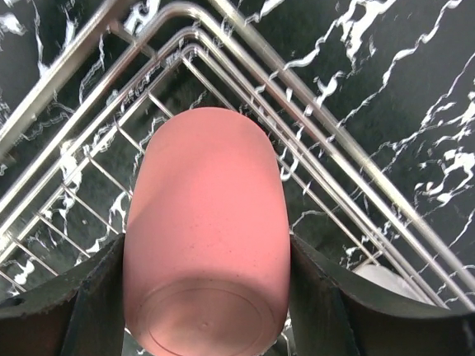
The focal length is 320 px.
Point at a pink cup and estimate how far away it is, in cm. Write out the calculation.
Pixel: (204, 180)
Edge pixels: (125, 237), (289, 237)
Span in pixels = 289 - 125 = 164 px
Real span ≈ 6.1 cm
Distance from the camera = focal length × real span / span in pixels = 320 × 6.1 / 164 = 11.9 cm
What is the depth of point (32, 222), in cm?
26.0
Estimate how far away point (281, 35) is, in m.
0.214
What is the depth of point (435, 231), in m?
0.257
